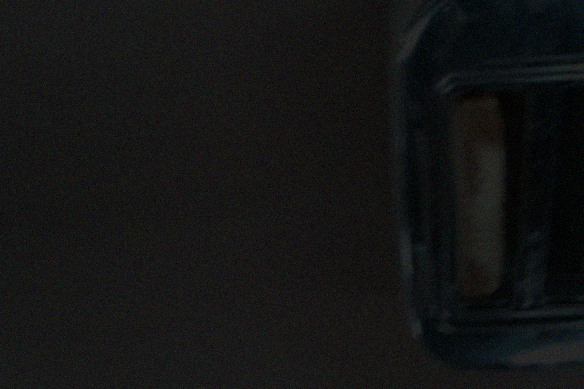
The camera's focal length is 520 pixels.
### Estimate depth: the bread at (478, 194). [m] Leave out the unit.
0.25

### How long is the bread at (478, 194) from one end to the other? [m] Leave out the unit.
0.10

